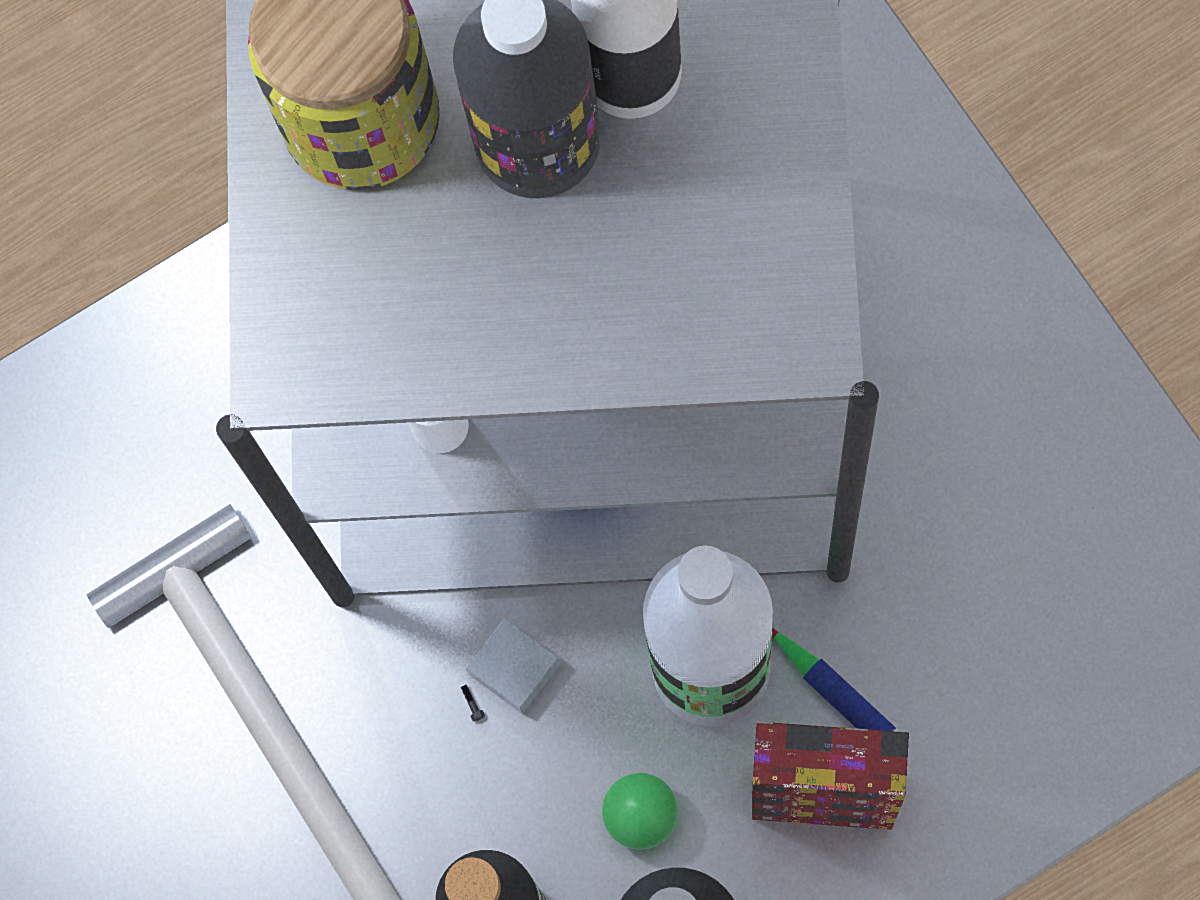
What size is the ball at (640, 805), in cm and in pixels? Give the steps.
Physical size ≈ 4.7 cm
Edge pixels: (640, 773), (640, 849)
Size in the image = 849 - 773 = 76 px
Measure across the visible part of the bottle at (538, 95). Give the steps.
Physical size ≈ 6.4 cm
Edge pixels: (463, 106), (594, 88)
Size in the image = √((594 - 463)² + (106 - 88)²) = 132 px
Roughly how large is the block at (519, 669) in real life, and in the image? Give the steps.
Physical size ≈ 4.7 cm
Edge pixels: (485, 644), (542, 687)
Size in the image = √((542 - 485)² + (687 - 644)²) = 71 px
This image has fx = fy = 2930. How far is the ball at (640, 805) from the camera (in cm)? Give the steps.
Depth = focal length · physical size / size in the image = 2930 · 4.7 / 76 = 181.2 cm
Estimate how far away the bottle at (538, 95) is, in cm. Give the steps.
Depth = focal length · physical size / size in the image = 2930 · 6.4 / 132 = 142.1 cm
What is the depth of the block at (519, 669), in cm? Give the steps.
Depth = focal length · physical size / size in the image = 2930 · 4.7 / 71 = 194.0 cm
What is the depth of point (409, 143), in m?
1.49
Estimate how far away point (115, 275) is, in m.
2.88
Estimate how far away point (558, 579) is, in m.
1.91
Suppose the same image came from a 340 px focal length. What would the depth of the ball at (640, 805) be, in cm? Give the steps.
Depth = focal length · physical size / size in the image = 340 · 4.7 / 76 = 21.0 cm
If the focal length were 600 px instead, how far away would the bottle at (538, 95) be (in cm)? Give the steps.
Depth = focal length · physical size / size in the image = 600 · 6.4 / 132 = 29.1 cm
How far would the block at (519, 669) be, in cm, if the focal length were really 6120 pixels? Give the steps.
Depth = focal length · physical size / size in the image = 6120 · 4.7 / 71 = 405.1 cm
